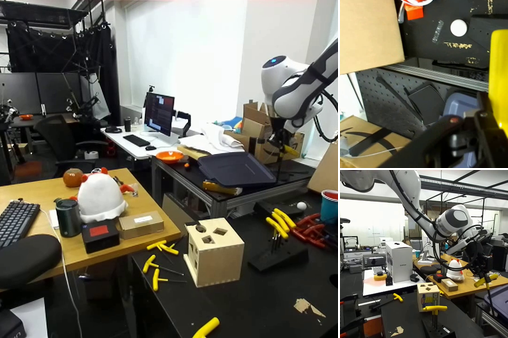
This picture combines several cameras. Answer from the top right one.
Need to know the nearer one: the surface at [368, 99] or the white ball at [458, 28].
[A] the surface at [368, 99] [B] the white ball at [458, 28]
B
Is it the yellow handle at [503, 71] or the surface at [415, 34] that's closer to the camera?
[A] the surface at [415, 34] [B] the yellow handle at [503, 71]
B
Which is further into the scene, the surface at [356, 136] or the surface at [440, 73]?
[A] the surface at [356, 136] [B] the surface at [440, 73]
A
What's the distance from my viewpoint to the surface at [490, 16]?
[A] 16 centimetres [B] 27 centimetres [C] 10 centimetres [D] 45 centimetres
D
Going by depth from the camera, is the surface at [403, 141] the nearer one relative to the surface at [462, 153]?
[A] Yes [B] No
B
